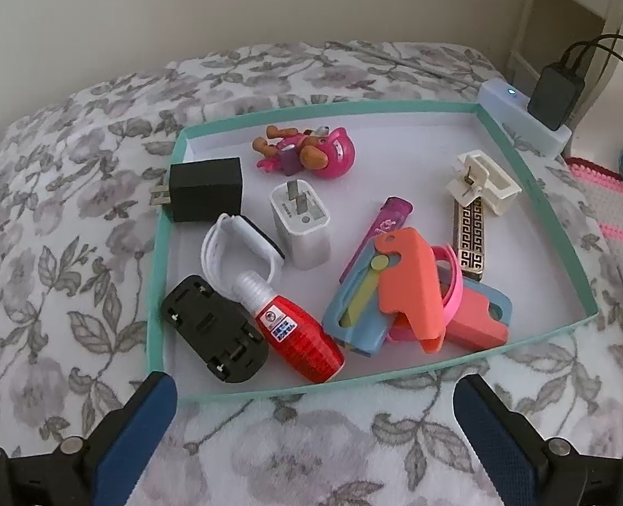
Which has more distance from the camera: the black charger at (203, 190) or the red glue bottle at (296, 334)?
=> the black charger
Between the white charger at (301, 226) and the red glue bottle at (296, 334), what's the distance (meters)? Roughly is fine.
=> 0.06 meters
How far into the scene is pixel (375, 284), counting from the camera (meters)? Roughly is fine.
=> 0.18 meters
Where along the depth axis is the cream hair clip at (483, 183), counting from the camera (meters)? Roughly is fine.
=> 0.21 meters
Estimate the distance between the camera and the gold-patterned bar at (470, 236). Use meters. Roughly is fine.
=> 0.21 meters
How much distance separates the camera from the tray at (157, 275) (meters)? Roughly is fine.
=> 0.20 meters
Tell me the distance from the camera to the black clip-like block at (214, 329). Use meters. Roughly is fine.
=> 0.18 meters
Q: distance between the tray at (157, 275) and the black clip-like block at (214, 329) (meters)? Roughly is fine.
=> 0.06 meters
